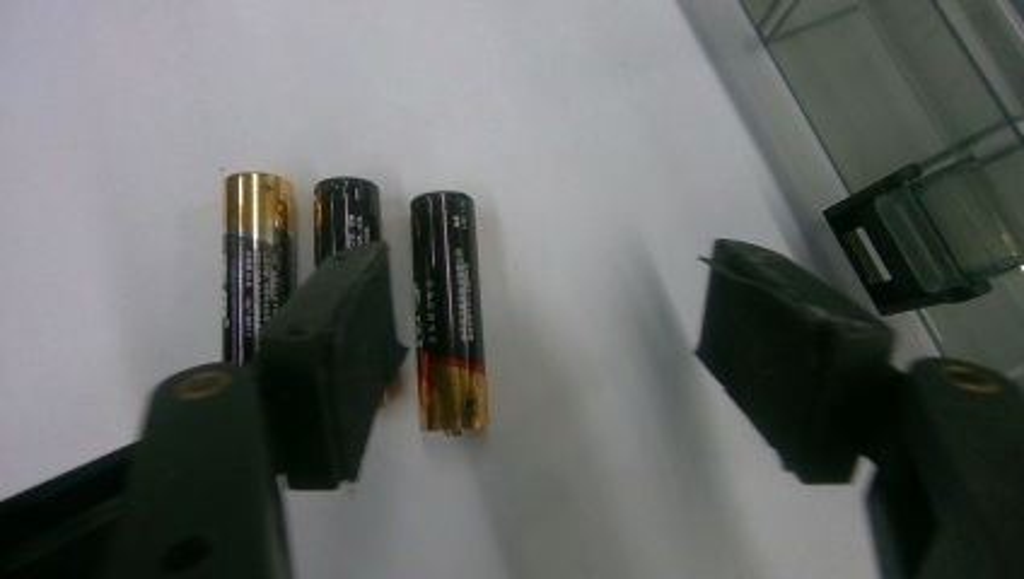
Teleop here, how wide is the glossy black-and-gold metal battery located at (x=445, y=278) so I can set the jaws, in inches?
Approximately 0.5in.
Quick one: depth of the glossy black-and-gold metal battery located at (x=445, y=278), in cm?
10.8cm from the camera.
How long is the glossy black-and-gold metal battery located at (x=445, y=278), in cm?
I'd guess 4.9cm.
